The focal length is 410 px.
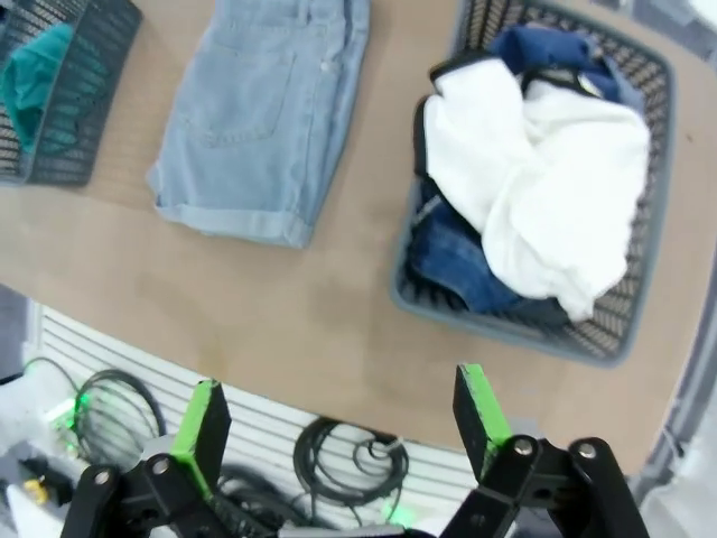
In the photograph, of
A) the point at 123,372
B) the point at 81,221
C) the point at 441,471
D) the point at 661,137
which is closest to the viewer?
the point at 661,137

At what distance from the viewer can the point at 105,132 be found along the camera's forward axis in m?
0.475

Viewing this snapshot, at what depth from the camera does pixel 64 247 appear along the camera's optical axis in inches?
19.59

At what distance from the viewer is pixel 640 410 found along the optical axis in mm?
420

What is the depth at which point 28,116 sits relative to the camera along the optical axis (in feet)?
1.383

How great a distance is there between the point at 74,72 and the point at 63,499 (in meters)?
0.895

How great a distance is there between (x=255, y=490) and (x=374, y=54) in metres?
0.683

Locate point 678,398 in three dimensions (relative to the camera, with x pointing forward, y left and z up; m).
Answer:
(1.224, -1.285, -0.482)

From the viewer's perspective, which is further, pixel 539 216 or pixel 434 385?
pixel 434 385

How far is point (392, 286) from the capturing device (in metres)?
0.317

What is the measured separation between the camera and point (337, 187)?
445mm

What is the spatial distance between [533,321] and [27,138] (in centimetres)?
73.1

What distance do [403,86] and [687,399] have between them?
165.5 cm

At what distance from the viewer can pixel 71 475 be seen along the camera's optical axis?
0.700 meters

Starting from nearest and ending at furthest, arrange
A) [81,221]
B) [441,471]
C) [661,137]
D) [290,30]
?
[661,137], [290,30], [81,221], [441,471]

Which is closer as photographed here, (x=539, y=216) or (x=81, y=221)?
(x=539, y=216)

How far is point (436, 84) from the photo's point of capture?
0.265 meters

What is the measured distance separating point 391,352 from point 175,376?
41.1 centimetres

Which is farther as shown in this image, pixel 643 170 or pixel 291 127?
pixel 291 127

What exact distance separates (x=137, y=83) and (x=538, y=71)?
1.635 feet

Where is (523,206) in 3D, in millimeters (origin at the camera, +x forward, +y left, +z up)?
(316, -137, 59)

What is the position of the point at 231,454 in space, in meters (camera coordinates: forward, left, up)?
(0.650, 0.222, -0.309)

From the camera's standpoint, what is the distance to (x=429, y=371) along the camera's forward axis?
45.0 centimetres
